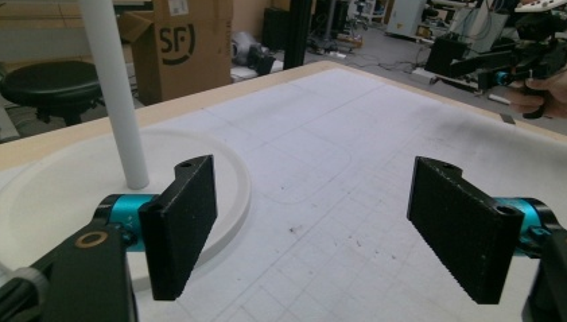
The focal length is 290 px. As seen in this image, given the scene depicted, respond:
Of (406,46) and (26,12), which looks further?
(406,46)

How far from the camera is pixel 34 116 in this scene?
1502 mm

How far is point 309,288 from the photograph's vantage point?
21.2cm

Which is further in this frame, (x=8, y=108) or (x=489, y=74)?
(x=8, y=108)

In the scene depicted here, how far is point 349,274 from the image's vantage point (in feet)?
0.74

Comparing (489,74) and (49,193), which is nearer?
(49,193)

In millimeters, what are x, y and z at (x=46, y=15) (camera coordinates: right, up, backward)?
(-1202, 738, -1474)

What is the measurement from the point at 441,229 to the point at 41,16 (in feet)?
6.58

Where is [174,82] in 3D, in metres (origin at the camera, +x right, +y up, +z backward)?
(-0.621, 0.445, -1.659)

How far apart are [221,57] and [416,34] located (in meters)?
4.84

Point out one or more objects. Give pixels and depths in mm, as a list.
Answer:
- pole (117,93): 216 mm

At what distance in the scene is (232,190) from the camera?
0.28m

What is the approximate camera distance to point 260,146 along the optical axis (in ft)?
1.21

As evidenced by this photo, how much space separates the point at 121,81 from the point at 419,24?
626.9cm

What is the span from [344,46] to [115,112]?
410.3 cm

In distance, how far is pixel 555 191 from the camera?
36.1cm

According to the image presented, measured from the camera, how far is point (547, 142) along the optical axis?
488 millimetres

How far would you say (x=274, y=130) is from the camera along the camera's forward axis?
0.41 m
